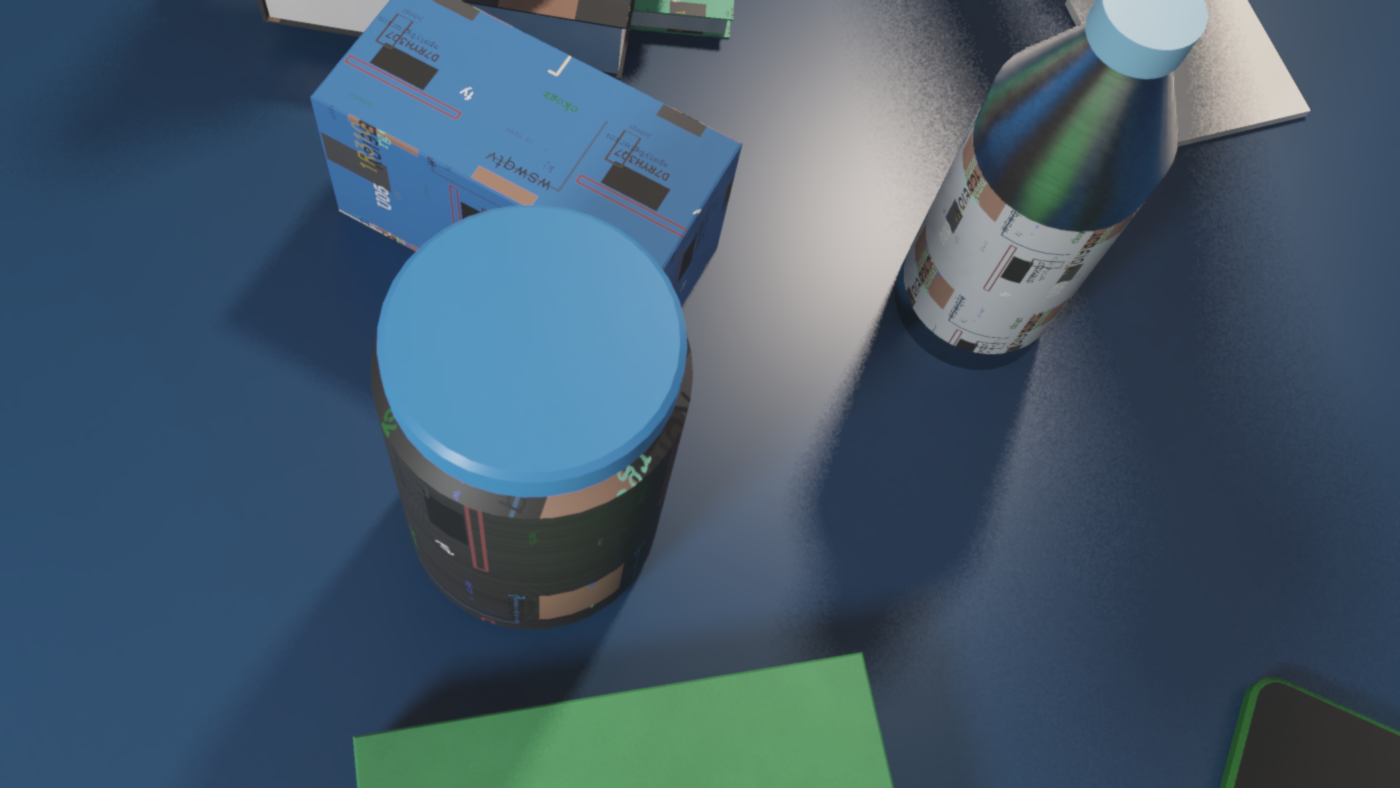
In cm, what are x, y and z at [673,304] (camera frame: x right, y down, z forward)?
(-0.7, -2.4, 36.1)

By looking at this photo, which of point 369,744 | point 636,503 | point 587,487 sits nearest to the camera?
point 587,487

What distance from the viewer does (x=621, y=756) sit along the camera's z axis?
0.428 m

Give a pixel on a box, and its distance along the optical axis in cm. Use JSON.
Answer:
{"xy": [513, 137], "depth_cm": 46.0}

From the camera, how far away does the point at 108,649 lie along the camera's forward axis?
453 millimetres

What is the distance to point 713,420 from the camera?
0.509 metres

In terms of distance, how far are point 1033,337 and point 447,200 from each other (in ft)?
0.723

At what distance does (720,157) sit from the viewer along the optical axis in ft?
1.528

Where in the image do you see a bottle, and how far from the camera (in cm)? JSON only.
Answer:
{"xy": [1046, 181], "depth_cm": 41.5}

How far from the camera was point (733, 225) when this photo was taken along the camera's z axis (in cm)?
54.3

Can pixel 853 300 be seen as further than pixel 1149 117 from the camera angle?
Yes

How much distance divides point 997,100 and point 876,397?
0.136 m

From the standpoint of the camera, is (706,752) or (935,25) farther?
(935,25)

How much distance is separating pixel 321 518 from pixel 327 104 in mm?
142

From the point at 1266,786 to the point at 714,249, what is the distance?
27.5 centimetres

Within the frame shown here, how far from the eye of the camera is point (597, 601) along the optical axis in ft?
1.492

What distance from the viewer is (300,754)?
44.6cm

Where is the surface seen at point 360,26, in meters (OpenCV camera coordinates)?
(-0.134, -0.145, 0.541)

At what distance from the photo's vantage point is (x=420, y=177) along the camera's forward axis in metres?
0.468
